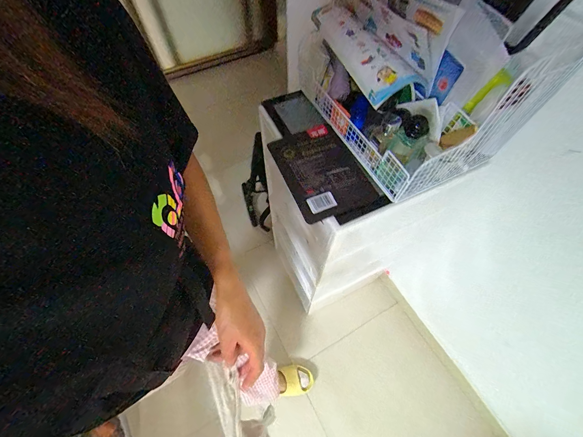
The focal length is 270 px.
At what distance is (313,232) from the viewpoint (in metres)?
0.645

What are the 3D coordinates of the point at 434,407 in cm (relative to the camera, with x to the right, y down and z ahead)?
(60.3, 79.7, 112.3)

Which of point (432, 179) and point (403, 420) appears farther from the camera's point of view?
point (403, 420)

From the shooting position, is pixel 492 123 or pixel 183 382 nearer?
pixel 492 123

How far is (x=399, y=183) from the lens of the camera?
487mm

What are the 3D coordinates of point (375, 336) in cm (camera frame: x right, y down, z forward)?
(40.1, 56.2, 126.7)

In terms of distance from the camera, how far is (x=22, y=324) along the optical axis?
0.280 metres

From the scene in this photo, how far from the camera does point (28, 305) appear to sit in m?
0.285

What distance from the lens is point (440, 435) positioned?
1075 millimetres

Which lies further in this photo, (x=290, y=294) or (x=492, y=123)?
(x=290, y=294)

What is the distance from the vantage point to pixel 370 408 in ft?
3.683

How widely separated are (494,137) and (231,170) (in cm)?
129.7

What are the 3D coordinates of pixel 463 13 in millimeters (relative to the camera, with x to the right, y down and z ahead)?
(249, -297, 386)

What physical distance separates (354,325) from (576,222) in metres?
0.904

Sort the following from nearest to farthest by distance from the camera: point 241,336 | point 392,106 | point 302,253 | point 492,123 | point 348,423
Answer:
point 241,336 < point 492,123 < point 392,106 < point 302,253 < point 348,423

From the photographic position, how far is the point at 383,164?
509 mm

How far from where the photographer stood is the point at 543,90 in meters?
0.431

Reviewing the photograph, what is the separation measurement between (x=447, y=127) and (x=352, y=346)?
44.02 inches

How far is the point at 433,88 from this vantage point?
1.466 feet

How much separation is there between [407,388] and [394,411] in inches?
4.28

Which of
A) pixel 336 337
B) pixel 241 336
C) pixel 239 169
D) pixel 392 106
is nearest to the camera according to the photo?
pixel 241 336

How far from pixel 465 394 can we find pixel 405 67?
4.322ft

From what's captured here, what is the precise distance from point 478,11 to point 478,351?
3.956 feet
